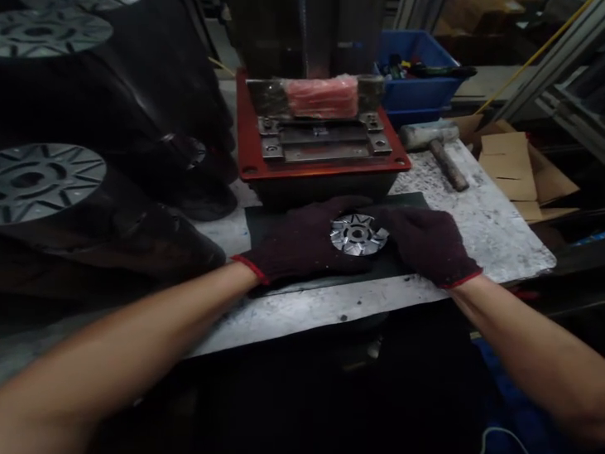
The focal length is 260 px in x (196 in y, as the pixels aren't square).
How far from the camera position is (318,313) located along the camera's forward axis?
1.001 ft

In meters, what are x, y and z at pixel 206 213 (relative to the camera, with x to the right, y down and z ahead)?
(-0.118, -0.022, 0.359)

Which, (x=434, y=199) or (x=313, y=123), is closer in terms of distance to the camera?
(x=313, y=123)

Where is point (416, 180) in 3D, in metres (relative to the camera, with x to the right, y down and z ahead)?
(0.190, -0.103, 0.408)

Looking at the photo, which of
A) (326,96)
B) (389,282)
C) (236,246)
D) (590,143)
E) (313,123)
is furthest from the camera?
(590,143)

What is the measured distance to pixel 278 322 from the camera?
1.000 feet

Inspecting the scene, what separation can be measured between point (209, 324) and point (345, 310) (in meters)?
0.145

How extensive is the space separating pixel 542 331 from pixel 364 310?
0.178 meters

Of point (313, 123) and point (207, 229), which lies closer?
point (313, 123)

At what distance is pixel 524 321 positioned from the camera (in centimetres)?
21.1

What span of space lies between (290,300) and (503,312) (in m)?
0.231

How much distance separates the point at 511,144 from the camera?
0.559 metres

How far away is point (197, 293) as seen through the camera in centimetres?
26.0

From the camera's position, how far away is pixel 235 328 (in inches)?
12.04

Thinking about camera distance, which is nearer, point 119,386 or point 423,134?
point 119,386

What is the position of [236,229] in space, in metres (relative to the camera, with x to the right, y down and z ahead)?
(-0.087, 0.005, 0.377)

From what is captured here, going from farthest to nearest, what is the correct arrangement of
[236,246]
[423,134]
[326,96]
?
[423,134]
[236,246]
[326,96]

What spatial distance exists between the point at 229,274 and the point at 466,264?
23.9 centimetres

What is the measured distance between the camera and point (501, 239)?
33.8cm

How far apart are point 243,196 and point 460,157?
0.386m

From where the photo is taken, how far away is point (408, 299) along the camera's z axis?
30.1 cm

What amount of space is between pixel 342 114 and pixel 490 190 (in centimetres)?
30.4

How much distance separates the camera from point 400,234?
0.269 meters
